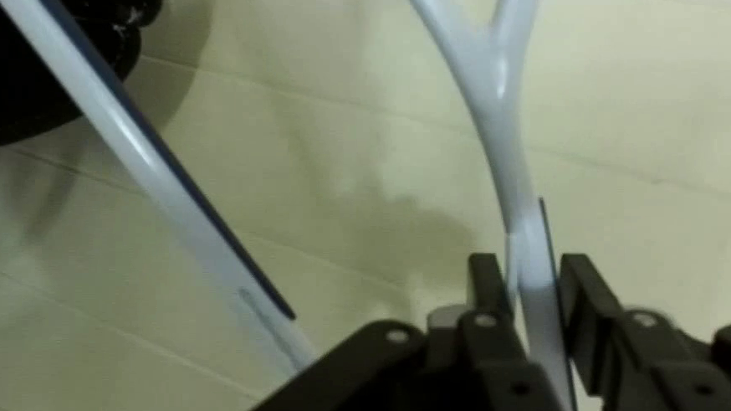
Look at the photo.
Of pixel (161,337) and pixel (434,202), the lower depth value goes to pixel (434,202).
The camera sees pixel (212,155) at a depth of 15.0 in.
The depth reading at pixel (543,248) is 6.1 in.
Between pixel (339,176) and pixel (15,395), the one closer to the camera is pixel (339,176).
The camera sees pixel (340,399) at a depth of 3.9 in.
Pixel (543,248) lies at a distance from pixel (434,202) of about 6.5 in.
